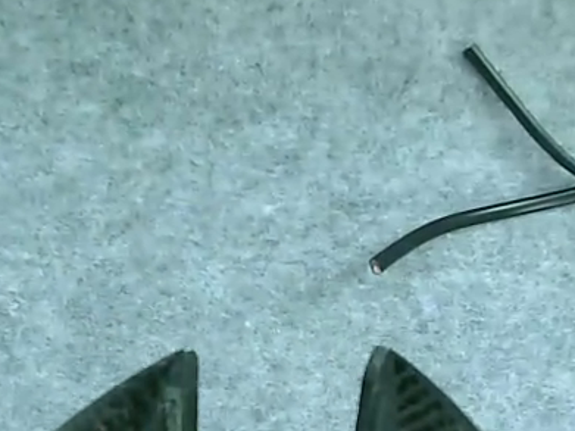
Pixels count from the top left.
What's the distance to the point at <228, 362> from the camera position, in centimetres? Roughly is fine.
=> 23 centimetres.
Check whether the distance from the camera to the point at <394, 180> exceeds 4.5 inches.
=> Yes.
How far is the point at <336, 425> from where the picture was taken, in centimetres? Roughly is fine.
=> 23 centimetres.
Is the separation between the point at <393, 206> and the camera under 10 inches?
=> Yes.
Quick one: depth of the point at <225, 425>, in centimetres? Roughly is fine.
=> 23 centimetres.
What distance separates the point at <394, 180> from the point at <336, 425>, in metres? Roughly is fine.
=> 0.09 metres.
